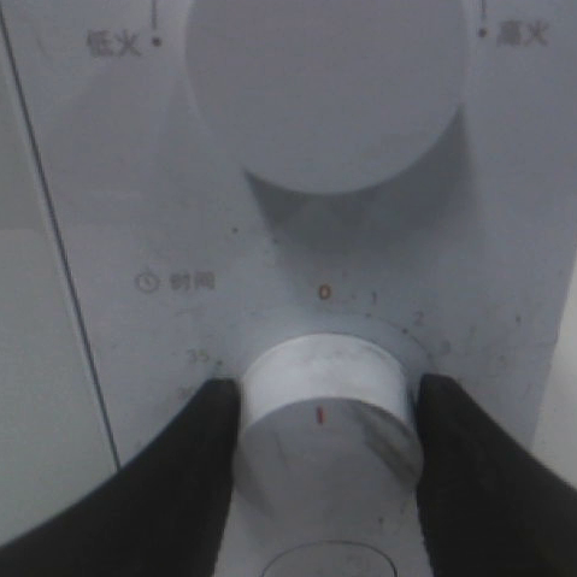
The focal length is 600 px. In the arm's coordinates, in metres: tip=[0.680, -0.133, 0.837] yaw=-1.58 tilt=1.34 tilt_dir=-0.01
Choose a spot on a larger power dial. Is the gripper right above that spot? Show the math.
Larger power dial: at (329, 83)
Going straight down, the gripper lands at: (323, 420)
Offset right in the picture: about -0.002 m
Offset up in the picture: about -0.004 m
Picture right, in the arm's axes = (cos(yaw), sin(yaw)) = (cos(-1.58), sin(-1.58)) = (-0.009, -1.000)
Picture up, in the arm's axes = (-sin(yaw), cos(yaw)) = (1.000, -0.009)
Move = offset right * picture right + offset up * picture up = -0.002 * (-0.009, -1.000) + (-0.004) * (1.000, -0.009) = (-0.004, 0.002) m
Target = tip + move = (0.680, -0.133) + (-0.004, 0.002) = (0.676, -0.131) m
Distance to move = sqrt((-0.004)^2 + 0.002^2) = 0.004 m
Lined up (within 0.02 m)? 0.004 < 0.02, so yes
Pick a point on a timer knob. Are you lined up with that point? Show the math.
Timer knob: at (323, 421)
Going straight down, the gripper lands at: (323, 420)
Offset right in the picture: about -0.001 m
Offset up in the picture: about -0.009 m
Picture right, in the arm's axes = (cos(yaw), sin(yaw)) = (cos(-1.58), sin(-1.58)) = (-0.009, -1.000)
Picture up, in the arm's axes = (-sin(yaw), cos(yaw)) = (1.000, -0.009)
Move = offset right * picture right + offset up * picture up = -0.001 * (-0.009, -1.000) + (-0.009) * (1.000, -0.009) = (-0.009, 0.001) m
Target = tip + move = (0.680, -0.133) + (-0.009, 0.001) = (0.671, -0.132) m
Distance to move = sqrt((-0.009)^2 + 0.001^2) = 0.009 m
Lined up (within 0.02 m)? 0.009 < 0.02, so yes
